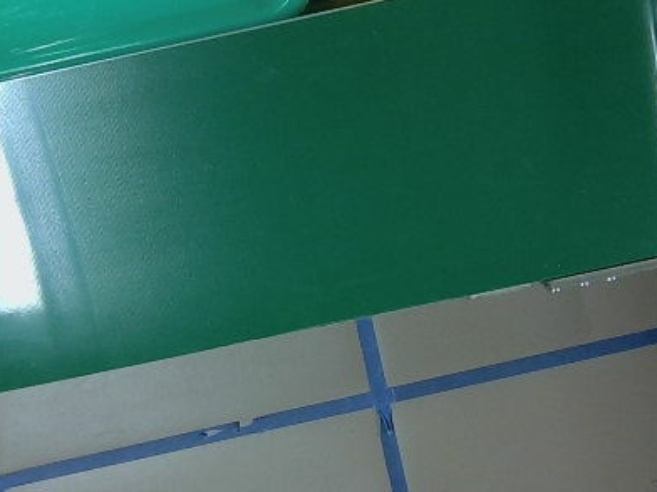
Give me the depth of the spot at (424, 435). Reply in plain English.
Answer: About 48.4 centimetres from the camera.
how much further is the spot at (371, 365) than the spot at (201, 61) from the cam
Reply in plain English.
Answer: Approximately 10.4 centimetres.
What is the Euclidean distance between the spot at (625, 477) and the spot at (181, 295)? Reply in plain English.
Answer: 30.6 centimetres or so.
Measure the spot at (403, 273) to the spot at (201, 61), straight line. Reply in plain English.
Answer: 14.2 centimetres or so.
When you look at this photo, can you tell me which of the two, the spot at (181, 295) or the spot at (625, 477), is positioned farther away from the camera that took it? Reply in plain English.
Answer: The spot at (625, 477).
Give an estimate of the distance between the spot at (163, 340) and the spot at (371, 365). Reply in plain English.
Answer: Somewhere around 13.8 centimetres.
